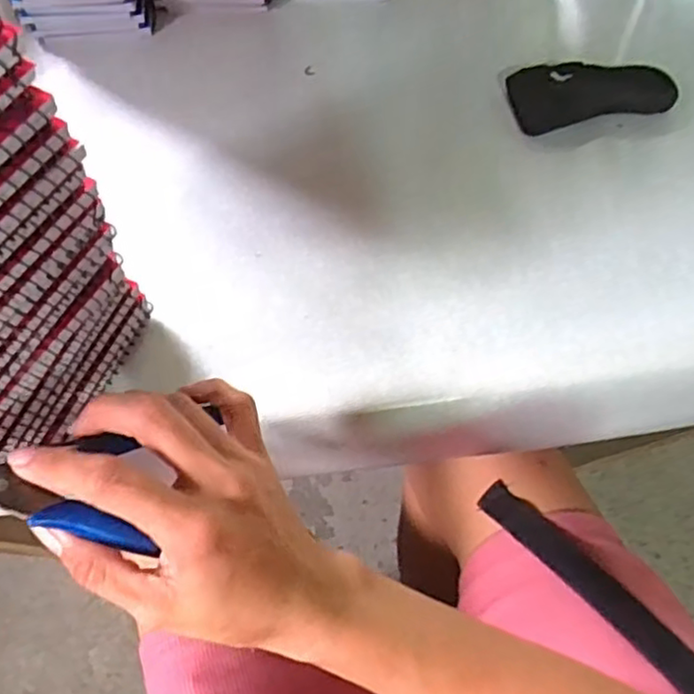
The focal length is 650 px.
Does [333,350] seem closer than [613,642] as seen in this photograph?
Yes

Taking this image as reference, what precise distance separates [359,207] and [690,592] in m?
1.005

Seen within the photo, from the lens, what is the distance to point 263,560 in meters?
0.260

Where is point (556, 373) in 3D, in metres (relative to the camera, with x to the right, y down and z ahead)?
(0.120, 0.015, 0.381)

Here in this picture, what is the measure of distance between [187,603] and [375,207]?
0.271m

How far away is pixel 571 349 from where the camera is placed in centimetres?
38.6

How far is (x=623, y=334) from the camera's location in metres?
0.391

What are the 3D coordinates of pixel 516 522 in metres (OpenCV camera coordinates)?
(0.122, 0.126, 0.484)

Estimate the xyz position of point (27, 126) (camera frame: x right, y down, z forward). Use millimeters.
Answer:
(-108, -75, 214)

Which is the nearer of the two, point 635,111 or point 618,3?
point 635,111

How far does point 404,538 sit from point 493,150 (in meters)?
0.394

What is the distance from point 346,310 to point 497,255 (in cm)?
10.4

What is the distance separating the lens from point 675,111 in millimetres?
469

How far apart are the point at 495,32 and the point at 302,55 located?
6.14 inches

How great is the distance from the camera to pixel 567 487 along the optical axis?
1.640 feet

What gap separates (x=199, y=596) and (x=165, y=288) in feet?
0.646

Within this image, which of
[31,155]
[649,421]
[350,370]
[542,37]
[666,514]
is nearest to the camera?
[31,155]

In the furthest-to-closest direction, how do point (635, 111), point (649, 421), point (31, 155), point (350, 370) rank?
1. point (635, 111)
2. point (649, 421)
3. point (350, 370)
4. point (31, 155)

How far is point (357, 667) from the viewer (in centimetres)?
27.7

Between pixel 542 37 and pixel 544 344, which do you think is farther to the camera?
pixel 542 37

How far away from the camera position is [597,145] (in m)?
0.456

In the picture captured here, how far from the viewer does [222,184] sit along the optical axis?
432 millimetres

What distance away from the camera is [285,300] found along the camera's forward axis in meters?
0.395
